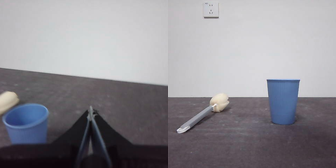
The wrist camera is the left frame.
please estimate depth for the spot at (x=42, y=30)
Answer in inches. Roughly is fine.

~31 in

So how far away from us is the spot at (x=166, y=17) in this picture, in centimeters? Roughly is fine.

~62 cm

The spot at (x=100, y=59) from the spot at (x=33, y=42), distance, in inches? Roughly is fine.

~14 in

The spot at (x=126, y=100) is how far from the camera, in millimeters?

~596 mm

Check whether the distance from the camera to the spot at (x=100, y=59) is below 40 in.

yes

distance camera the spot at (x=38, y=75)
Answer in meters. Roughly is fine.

~0.85 m

